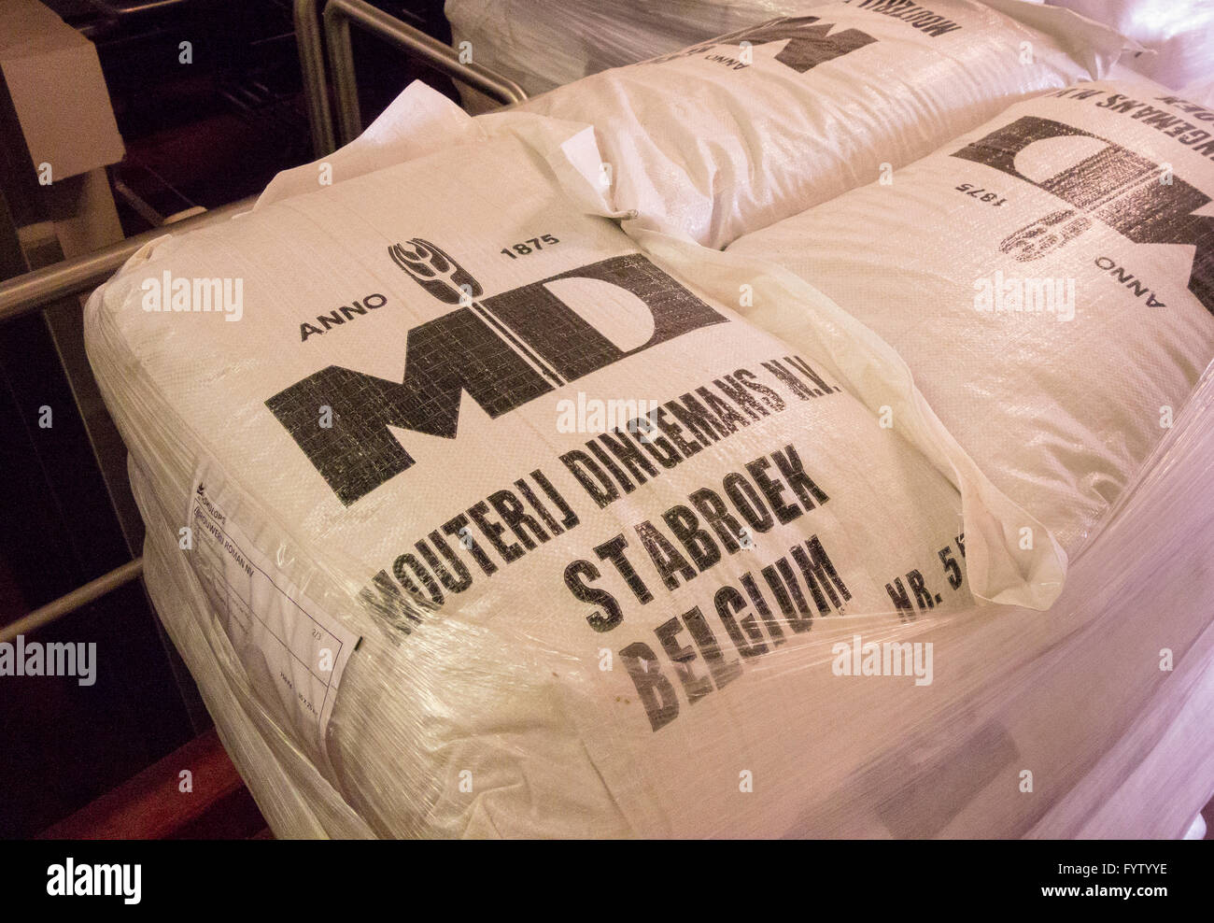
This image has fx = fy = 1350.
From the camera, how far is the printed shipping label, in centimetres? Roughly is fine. 85
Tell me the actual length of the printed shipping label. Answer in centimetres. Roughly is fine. 19
